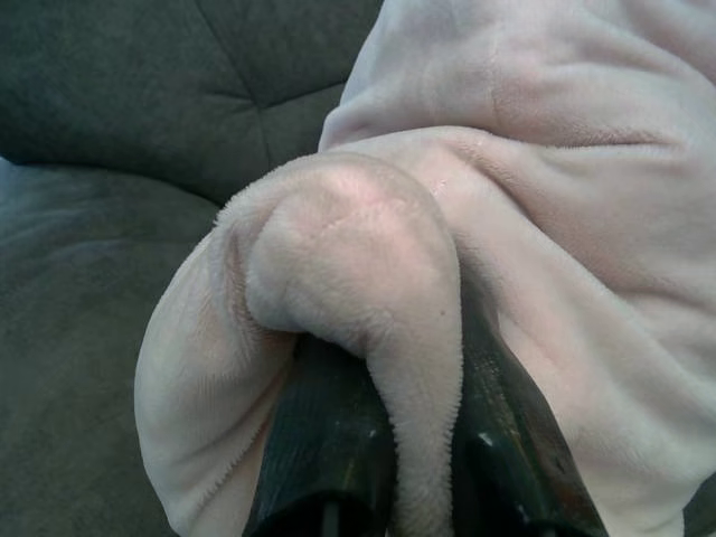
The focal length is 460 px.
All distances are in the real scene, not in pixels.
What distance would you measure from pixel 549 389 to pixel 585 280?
0.024m

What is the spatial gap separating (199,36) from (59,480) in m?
0.438

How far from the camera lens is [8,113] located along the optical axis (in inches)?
18.12

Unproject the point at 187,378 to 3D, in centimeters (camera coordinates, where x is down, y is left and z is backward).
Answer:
(2.1, 3.2, -8.2)

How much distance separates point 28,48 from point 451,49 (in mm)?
508

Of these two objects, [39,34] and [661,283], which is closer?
[661,283]

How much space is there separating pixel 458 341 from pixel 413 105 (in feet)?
0.259

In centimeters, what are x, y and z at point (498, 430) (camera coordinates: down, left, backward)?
(1.9, -1.6, -5.3)

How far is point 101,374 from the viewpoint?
1.093ft

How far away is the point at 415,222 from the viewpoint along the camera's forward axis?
0.201ft

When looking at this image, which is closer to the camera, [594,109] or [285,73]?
[594,109]

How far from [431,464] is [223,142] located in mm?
543

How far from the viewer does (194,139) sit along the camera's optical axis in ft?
1.726

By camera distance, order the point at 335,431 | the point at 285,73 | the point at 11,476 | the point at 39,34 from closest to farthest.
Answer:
1. the point at 335,431
2. the point at 11,476
3. the point at 39,34
4. the point at 285,73

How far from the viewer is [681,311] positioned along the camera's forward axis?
98mm

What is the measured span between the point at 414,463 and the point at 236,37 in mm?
547

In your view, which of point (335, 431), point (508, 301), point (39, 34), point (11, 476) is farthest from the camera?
point (39, 34)

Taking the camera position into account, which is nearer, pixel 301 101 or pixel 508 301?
pixel 508 301

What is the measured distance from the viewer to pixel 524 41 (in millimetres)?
100

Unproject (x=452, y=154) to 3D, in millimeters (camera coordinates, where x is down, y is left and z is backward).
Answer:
(-24, -20, -100)

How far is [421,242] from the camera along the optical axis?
0.061 metres

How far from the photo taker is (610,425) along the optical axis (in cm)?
9.2

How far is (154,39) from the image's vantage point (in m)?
0.476
